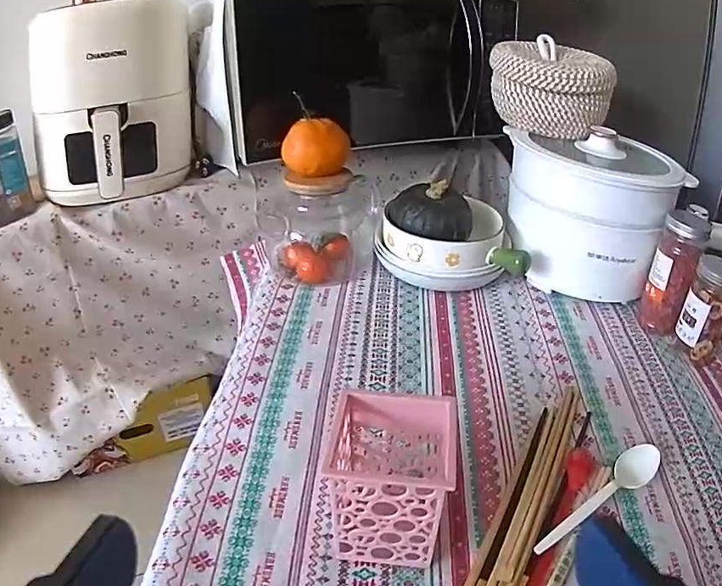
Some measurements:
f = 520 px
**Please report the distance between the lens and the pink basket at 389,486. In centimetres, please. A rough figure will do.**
28 centimetres

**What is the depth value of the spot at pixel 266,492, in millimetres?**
377 millimetres

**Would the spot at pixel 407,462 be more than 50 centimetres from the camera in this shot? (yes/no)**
No

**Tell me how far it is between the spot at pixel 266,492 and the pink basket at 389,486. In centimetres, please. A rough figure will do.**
14 centimetres

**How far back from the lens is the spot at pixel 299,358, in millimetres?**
516 millimetres

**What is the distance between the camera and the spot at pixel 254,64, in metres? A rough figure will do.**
0.61 metres

